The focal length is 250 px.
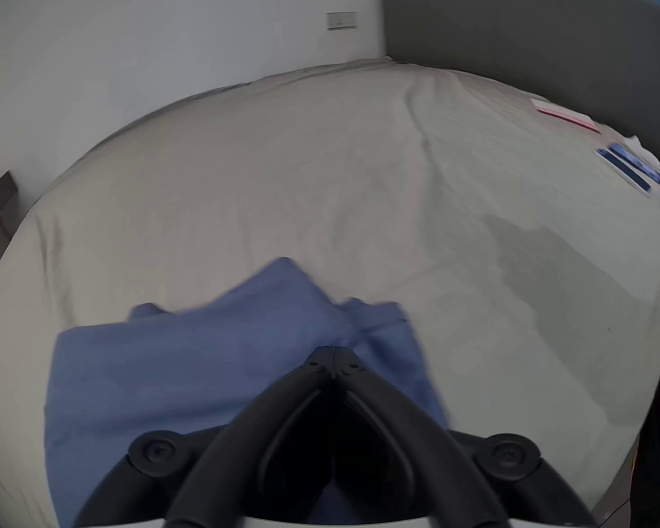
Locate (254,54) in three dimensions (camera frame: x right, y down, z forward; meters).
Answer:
(-0.377, -0.991, 0.906)

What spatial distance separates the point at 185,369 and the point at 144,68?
1.327m

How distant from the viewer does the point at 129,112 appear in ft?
2.641

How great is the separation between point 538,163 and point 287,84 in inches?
32.40

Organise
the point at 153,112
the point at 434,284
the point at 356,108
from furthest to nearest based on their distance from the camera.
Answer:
the point at 153,112 → the point at 356,108 → the point at 434,284

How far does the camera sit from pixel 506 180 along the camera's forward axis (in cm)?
24.1

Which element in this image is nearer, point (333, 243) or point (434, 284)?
point (434, 284)

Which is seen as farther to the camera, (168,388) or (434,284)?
(434,284)

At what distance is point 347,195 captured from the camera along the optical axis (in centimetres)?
24.6

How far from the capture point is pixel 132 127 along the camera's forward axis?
2.753 ft

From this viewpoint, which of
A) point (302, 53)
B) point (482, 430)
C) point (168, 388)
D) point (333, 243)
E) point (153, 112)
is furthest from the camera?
point (302, 53)

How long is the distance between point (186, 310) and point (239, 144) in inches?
12.75

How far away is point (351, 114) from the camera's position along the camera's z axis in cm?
42.2

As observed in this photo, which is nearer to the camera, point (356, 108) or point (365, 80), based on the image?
point (356, 108)

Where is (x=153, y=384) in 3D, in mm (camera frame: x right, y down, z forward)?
(-113, 80, 128)

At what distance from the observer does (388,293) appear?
16.9 cm

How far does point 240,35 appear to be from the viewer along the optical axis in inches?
31.71

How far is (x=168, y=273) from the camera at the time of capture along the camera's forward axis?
0.204 m

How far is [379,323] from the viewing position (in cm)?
14.5

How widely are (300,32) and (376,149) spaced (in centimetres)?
117.7

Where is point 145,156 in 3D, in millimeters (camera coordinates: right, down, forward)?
(-441, -241, 464)

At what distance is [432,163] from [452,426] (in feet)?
0.883

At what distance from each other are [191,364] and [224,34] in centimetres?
133.6
